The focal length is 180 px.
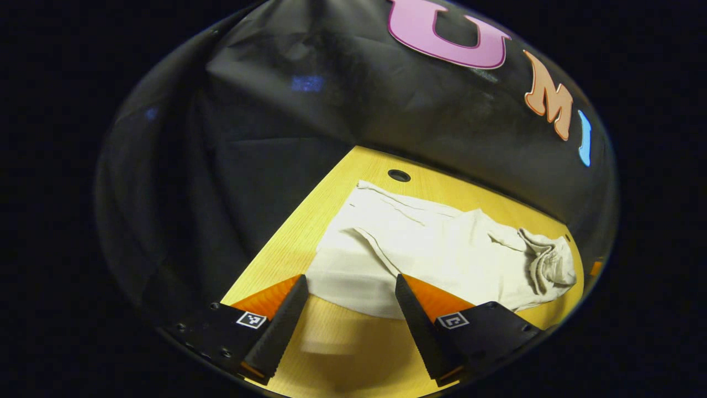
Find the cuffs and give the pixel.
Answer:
[353, 276]

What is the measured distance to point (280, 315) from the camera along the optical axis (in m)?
0.069

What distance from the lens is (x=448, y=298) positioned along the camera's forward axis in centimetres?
8.3

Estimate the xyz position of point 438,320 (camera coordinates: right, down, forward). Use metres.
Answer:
(0.041, 0.065, 0.059)

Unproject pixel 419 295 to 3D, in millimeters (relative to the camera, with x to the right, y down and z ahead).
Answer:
(42, 67, 92)

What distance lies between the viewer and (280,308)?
0.247 feet

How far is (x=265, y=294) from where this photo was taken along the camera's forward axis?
0.087 meters

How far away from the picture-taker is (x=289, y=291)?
0.095 meters

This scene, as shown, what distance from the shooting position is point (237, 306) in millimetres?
65

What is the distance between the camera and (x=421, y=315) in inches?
2.84

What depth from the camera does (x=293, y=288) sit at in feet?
0.328
